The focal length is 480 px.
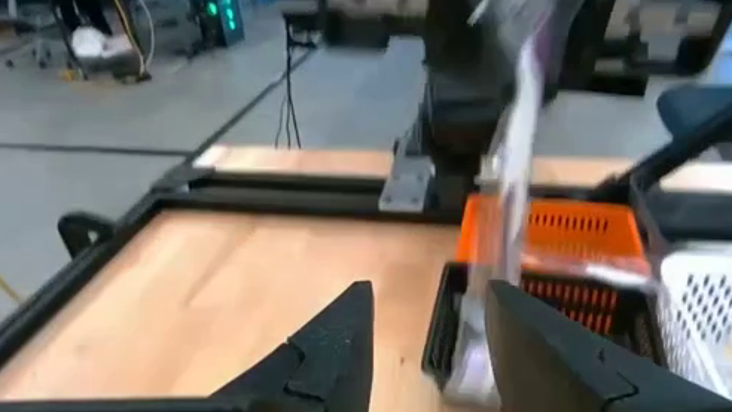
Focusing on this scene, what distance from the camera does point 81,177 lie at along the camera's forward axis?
101.78 inches

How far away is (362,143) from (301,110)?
0.67m

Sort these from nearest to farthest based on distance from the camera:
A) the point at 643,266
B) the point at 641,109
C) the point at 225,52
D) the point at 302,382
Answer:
the point at 302,382
the point at 643,266
the point at 641,109
the point at 225,52

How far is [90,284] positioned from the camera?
492 mm

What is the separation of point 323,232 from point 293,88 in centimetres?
312.2

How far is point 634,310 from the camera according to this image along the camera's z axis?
13.60 inches

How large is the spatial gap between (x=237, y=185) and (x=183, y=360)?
269 mm

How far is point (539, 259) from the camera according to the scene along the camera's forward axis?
1.259 ft

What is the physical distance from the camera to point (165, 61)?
171.42 inches

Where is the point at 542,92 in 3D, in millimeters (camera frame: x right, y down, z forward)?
(58, -37, 157)

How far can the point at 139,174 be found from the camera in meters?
2.57

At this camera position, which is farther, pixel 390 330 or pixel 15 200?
pixel 15 200

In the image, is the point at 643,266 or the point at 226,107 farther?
the point at 226,107

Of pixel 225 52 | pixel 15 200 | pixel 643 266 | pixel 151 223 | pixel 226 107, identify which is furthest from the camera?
pixel 225 52

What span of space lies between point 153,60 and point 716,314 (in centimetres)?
456.2

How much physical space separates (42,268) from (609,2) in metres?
2.25

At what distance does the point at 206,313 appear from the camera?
44.5 cm

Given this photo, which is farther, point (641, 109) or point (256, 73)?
point (256, 73)

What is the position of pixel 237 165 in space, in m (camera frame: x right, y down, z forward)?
(-0.180, -0.056, 0.682)

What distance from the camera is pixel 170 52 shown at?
4294 millimetres

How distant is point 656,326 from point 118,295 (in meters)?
0.47

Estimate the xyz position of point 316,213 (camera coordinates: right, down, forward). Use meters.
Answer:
(-0.057, 0.009, 0.562)

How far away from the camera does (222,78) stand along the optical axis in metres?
3.88
